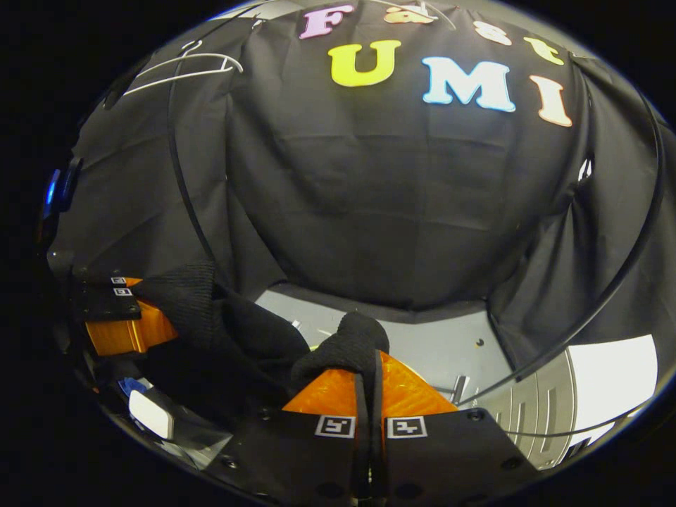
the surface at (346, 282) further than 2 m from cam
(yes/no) No
